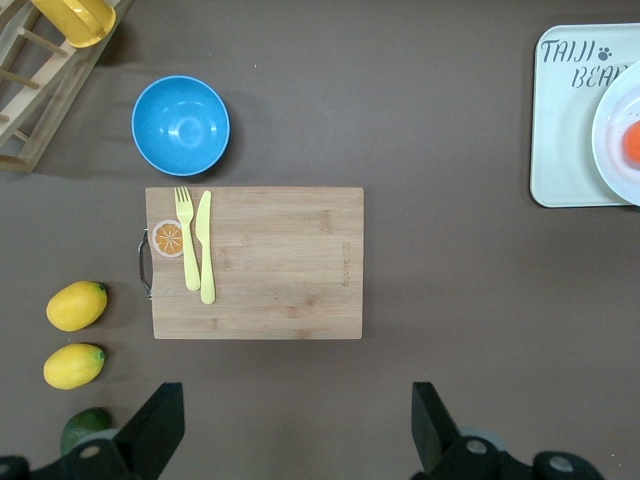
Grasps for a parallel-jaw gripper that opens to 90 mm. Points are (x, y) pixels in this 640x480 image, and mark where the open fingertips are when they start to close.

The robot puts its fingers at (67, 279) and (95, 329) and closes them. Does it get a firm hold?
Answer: Yes

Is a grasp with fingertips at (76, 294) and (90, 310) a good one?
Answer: No

